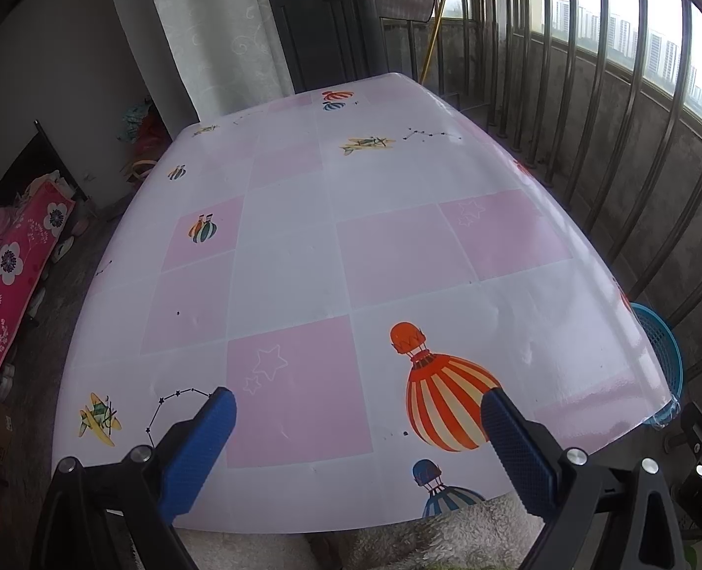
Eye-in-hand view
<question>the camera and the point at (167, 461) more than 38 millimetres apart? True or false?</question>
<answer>true</answer>
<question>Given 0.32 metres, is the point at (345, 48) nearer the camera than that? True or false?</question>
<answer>false</answer>
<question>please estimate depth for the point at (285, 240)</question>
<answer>Roughly 26.3 centimetres.</answer>
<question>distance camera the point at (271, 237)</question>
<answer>26.9 centimetres, roughly.</answer>
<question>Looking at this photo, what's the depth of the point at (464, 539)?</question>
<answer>12.6 centimetres, roughly.</answer>
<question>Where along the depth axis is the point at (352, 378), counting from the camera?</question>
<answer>I'd say 17.8 centimetres.</answer>
